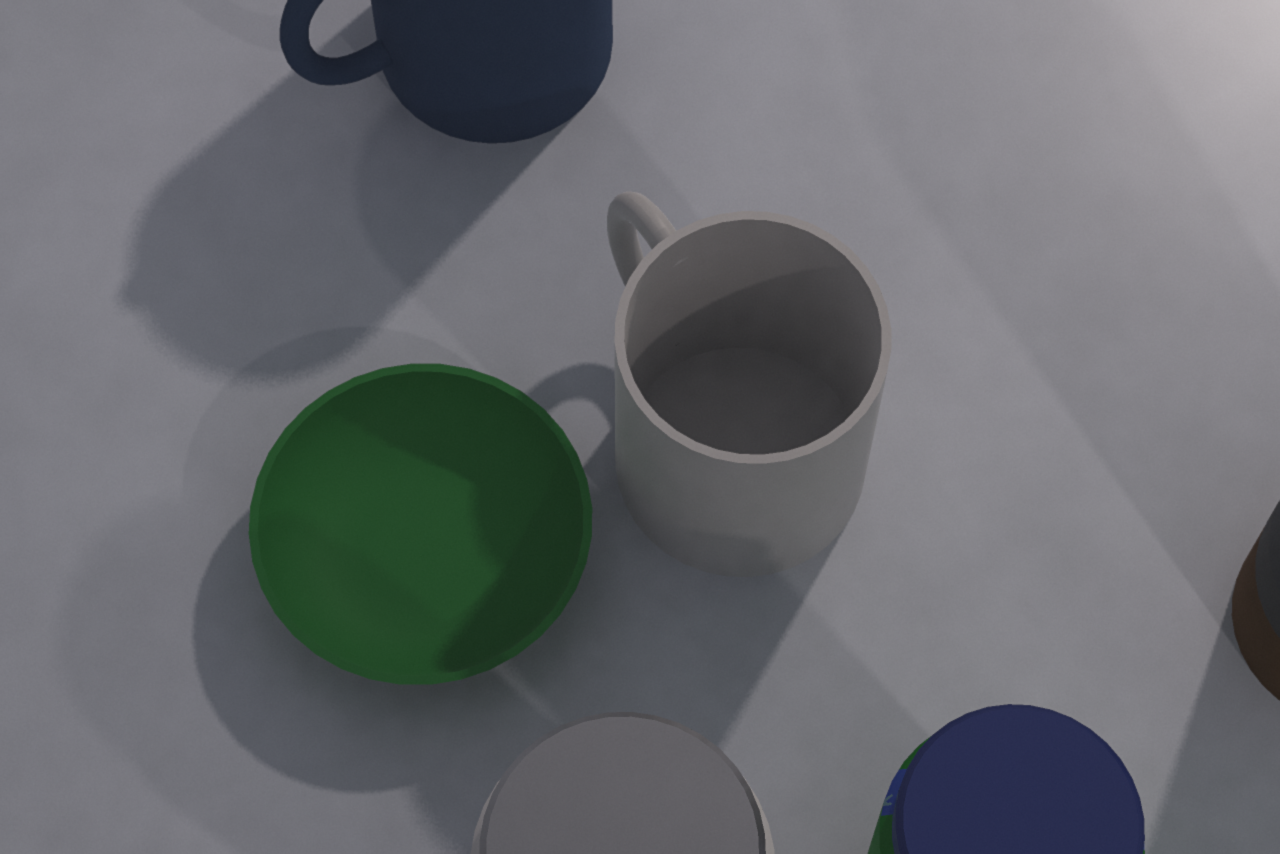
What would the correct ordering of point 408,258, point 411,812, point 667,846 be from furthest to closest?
point 408,258 → point 411,812 → point 667,846

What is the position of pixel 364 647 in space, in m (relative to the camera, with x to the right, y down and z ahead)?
(-0.091, 0.073, 0.962)

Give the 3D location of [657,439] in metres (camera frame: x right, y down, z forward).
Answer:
(0.005, 0.004, 0.901)

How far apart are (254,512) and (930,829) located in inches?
10.84

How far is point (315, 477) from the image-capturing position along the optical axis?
984 millimetres

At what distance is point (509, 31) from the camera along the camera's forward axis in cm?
97.4

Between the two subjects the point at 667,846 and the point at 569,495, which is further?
the point at 569,495

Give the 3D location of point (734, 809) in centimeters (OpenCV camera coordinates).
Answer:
(2.6, 10.5, 80.2)

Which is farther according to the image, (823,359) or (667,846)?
(823,359)

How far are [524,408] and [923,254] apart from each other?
0.158 metres

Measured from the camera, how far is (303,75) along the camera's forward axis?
1.007 meters

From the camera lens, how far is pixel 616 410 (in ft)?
3.097

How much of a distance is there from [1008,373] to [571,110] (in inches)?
7.20

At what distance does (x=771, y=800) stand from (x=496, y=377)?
177 millimetres

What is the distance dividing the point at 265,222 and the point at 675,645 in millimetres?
214

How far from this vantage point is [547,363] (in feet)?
3.323

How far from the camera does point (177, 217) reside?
3.392 feet

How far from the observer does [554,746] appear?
809 millimetres

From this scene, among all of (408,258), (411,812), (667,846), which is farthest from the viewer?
(408,258)

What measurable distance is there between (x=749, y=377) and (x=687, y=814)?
241mm

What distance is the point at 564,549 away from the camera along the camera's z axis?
0.970 metres

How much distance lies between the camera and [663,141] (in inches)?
41.20
